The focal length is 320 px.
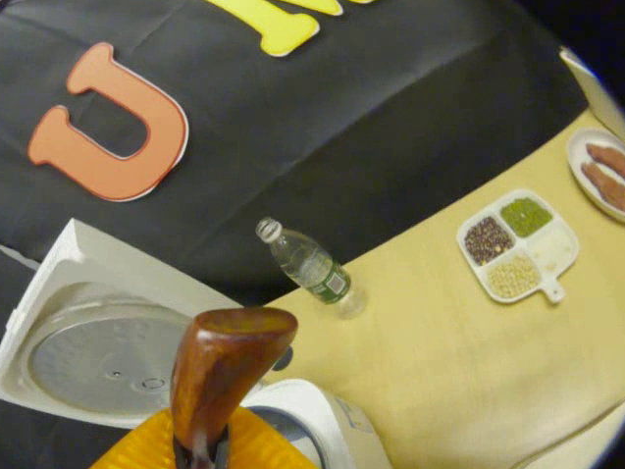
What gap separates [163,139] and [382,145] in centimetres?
37.2

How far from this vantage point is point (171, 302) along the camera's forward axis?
17.6 cm

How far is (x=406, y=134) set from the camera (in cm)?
52.0

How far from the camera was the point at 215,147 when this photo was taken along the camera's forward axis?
1.660 ft

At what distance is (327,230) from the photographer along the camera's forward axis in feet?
1.978

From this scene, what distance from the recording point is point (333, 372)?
17.41 inches

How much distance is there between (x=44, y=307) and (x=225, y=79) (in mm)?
467

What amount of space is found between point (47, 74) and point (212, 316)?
2.006 feet

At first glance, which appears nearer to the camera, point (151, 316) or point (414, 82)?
point (151, 316)

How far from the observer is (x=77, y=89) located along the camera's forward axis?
0.387 m

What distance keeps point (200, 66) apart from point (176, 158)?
19.4cm

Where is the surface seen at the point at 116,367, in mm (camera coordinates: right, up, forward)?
(-157, -126, 203)

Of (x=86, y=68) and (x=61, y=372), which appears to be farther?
(x=86, y=68)

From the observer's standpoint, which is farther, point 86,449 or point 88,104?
point 86,449

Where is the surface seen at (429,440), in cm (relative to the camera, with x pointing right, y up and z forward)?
(16.7, -24.8, 28.1)

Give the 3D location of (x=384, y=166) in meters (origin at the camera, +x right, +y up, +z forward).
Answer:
(0.135, 0.137, 0.550)

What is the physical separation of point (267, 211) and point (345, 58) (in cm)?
34.7

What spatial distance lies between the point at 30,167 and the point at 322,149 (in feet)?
1.838

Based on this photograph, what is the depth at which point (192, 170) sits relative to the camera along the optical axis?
1.697 feet

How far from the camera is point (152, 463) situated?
6.6 cm

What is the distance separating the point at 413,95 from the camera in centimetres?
48.3
